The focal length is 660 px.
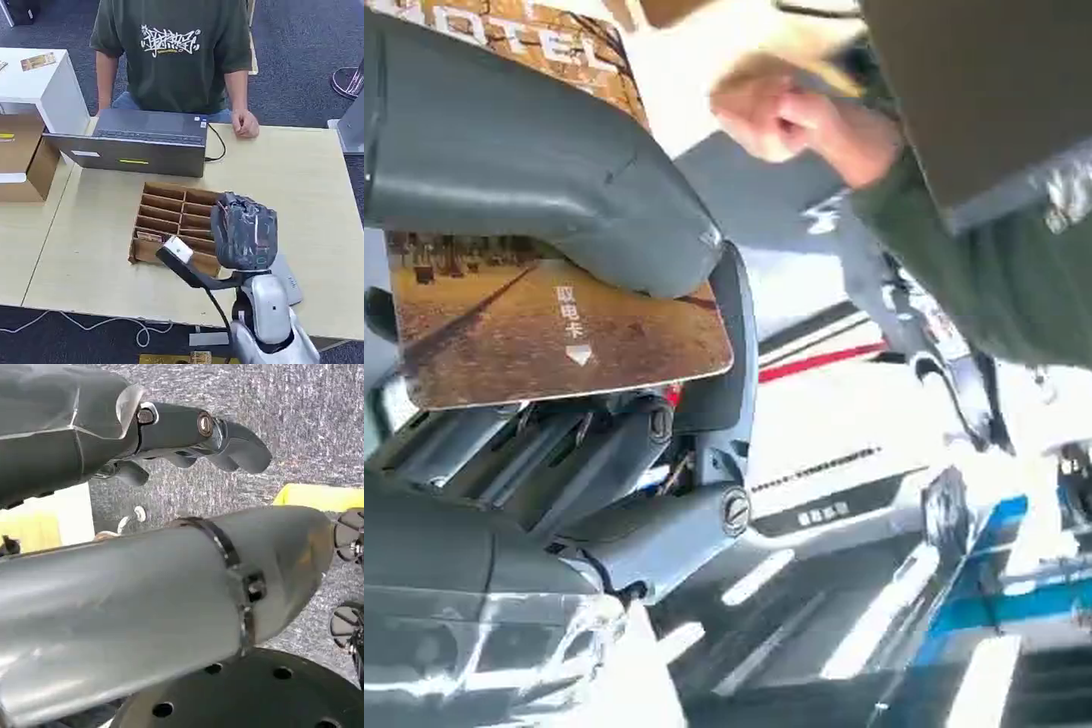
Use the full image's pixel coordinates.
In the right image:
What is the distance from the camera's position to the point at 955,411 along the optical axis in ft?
6.799

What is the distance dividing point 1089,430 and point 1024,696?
1.999 m

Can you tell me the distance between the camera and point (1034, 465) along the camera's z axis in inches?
78.28

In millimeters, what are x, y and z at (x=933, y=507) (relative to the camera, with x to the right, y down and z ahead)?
(1509, 1059, 4896)

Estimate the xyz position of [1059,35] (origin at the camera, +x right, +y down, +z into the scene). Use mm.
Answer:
(111, -111, 225)

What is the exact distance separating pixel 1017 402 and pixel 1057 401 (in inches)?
4.11

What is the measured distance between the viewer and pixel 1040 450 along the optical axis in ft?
6.290

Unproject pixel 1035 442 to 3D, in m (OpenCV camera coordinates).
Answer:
(0.880, 0.225, 1.916)

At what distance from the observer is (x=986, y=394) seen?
2.043m

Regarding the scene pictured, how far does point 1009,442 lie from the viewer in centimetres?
196.7

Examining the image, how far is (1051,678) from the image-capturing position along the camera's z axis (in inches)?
128.47

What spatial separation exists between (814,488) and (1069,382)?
18.660 feet

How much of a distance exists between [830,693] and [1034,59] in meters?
3.970

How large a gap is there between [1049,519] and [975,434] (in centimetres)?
32.7

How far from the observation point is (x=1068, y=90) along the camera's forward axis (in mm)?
220

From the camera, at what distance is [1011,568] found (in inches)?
177.60

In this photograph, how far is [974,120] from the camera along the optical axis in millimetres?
237
